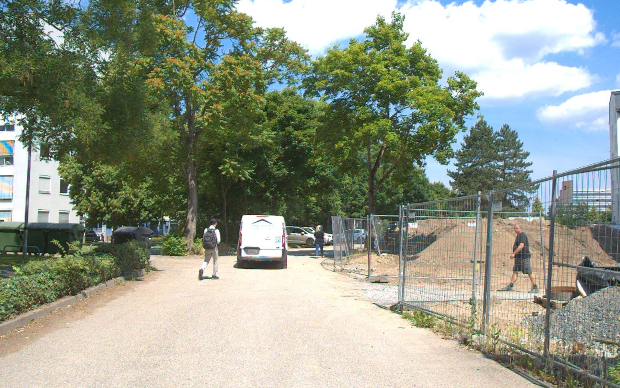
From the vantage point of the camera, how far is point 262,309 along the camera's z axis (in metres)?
11.4

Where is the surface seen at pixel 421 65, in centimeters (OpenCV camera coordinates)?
(587, -645, 3108)

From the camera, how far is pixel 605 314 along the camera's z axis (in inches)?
377

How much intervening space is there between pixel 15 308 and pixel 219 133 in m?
24.3

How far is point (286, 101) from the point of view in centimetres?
4227

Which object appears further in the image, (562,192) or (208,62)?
(208,62)

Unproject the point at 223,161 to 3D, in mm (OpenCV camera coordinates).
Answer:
(-4448, -1595, 30578)

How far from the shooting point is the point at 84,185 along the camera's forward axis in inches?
1765

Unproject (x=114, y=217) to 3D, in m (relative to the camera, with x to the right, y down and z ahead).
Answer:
(-14.01, 1.58, 42.48)

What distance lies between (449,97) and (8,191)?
43.3 meters

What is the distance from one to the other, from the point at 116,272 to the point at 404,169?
71.7ft

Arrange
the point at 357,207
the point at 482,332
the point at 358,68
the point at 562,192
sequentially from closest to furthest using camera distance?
the point at 562,192 < the point at 482,332 < the point at 358,68 < the point at 357,207

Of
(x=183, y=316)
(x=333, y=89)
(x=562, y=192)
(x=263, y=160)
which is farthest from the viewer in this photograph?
(x=263, y=160)

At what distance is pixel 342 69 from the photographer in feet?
97.4

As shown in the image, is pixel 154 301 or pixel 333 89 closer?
pixel 154 301

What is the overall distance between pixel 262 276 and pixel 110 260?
19.3ft

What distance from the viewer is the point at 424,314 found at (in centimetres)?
1010

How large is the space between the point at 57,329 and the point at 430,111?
2125 centimetres

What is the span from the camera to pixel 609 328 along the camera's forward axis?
9.09 meters

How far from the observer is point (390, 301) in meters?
13.4

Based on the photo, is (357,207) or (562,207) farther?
(357,207)

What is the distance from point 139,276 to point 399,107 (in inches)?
812

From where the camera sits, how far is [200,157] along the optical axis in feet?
109
